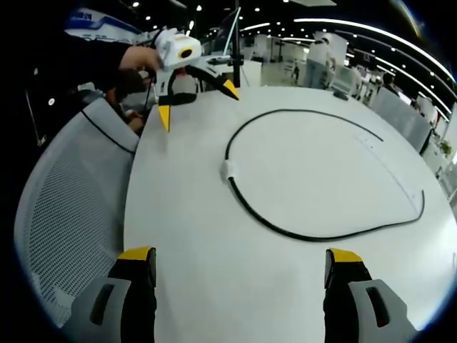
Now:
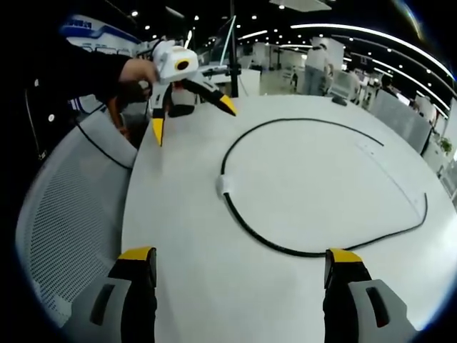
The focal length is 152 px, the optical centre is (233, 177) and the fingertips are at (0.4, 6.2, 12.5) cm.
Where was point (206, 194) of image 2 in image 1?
[210, 179]
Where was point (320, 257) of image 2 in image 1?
[323, 242]
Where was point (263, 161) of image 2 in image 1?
[266, 148]
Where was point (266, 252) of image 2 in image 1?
[270, 238]
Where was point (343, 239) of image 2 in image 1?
[342, 227]
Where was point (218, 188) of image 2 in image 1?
[222, 173]
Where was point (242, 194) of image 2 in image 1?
[245, 180]
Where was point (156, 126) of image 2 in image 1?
[162, 111]
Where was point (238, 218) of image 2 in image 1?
[242, 202]
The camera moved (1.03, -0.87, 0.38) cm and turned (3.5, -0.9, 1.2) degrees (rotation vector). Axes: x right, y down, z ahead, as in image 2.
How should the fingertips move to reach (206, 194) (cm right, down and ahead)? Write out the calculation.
Match in image 1: (210, 179)
Lens distortion: small
With the camera's turn undone = (210, 179) rotated by (-3.5, 0.9, -1.2) degrees = (213, 189)
Disparity in x = 213 − 206 = 7 px, too small to triangulate
Depth ≈ 23.0 cm
Right of the camera = (x − centre x) × depth ÷ focal length = (206 − 233) × 23.0 ÷ 152 = -4.1 cm
Down from the camera = (y − centre y) × depth ÷ focal length = (194 − 177) × 23.0 ÷ 152 = 2.6 cm
Offset = (right, down, depth) − fingertips = (-4.1, 2.6, 23.0) − (0.4, 6.2, 12.5) = (-4.5, -3.6, 10.5) cm
Would closing now pinch that exact spot? no
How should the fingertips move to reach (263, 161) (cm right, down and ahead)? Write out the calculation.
Match in image 1: (266, 148)
Lens distortion: small
With the camera's turn undone = (266, 148) rotated by (-3.5, 0.9, -1.2) degrees = (268, 157)
Disparity in x = 268 − 263 = 5 px, too small to triangulate
Depth ≈ 28.3 cm
Right of the camera = (x − centre x) × depth ÷ focal length = (263 − 233) × 28.3 ÷ 152 = 5.6 cm
Down from the camera = (y − centre y) × depth ÷ focal length = (161 − 177) × 28.3 ÷ 152 = -3.0 cm
Offset = (right, down, depth) − fingertips = (5.6, -3.0, 28.3) − (0.4, 6.2, 12.5) = (5.2, -9.2, 15.8) cm
Would closing now pinch that exact spot? no
